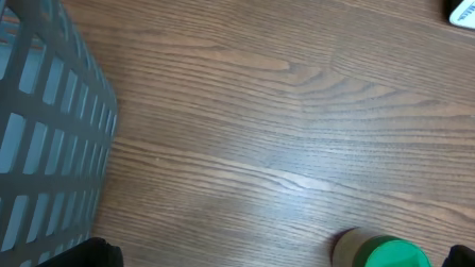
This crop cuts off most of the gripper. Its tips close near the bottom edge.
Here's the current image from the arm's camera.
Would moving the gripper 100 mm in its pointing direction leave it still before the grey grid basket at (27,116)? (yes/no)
no

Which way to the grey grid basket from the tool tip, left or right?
left

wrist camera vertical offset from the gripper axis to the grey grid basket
13 mm up

